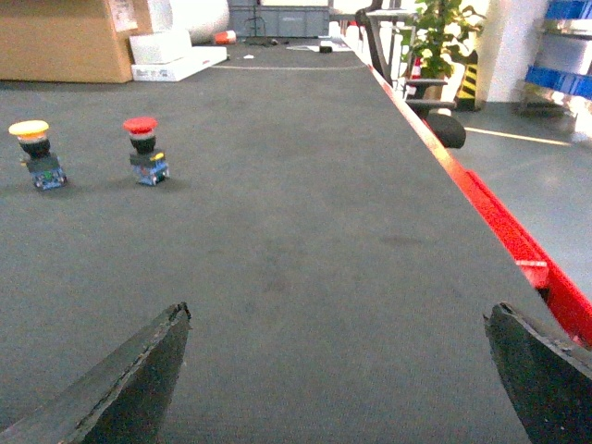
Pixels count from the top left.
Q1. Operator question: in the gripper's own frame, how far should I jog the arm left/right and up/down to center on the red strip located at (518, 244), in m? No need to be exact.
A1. right: 0.21 and down: 0.14

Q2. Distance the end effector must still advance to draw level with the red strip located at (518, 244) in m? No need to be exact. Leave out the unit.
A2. 0.25

